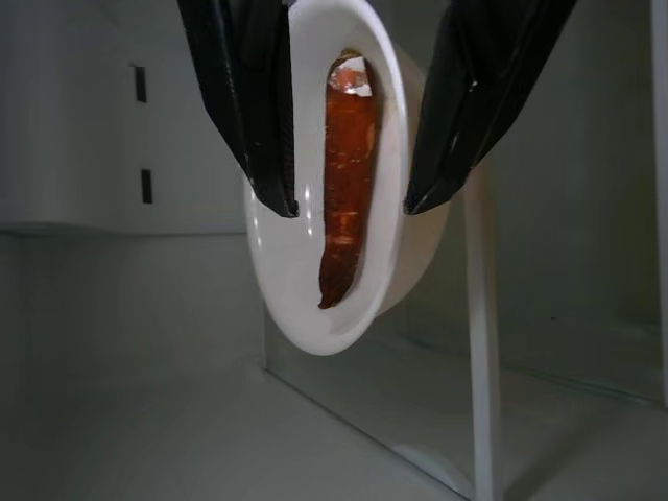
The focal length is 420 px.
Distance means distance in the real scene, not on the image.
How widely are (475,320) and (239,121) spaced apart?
0.131 m

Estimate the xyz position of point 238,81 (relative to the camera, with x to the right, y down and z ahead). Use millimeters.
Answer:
(-15, -28, 66)

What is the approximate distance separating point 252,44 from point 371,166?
0.475ft

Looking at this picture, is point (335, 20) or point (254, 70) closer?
point (254, 70)

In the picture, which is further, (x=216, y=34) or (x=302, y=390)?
(x=302, y=390)

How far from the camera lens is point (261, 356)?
43.8cm

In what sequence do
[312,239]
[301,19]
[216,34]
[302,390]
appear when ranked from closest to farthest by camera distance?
[216,34]
[301,19]
[312,239]
[302,390]

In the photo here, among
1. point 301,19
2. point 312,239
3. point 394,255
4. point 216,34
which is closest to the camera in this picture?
point 216,34

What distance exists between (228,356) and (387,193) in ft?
0.947

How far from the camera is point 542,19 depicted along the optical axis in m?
0.060

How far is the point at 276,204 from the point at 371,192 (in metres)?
0.120

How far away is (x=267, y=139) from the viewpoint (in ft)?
0.249

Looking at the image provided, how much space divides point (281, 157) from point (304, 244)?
0.162m

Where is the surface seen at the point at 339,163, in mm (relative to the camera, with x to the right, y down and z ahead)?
(4, -47, 204)

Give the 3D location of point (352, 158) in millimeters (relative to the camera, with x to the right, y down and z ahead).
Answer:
(10, -49, 202)

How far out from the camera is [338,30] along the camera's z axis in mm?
175

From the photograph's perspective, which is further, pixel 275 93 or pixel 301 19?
pixel 301 19

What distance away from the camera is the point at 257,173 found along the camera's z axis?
0.271ft

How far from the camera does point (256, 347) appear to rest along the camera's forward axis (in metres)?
0.436

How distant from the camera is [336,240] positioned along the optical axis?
217 mm

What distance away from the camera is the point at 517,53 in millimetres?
63

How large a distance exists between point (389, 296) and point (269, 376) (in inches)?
11.03

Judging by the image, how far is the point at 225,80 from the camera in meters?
0.066
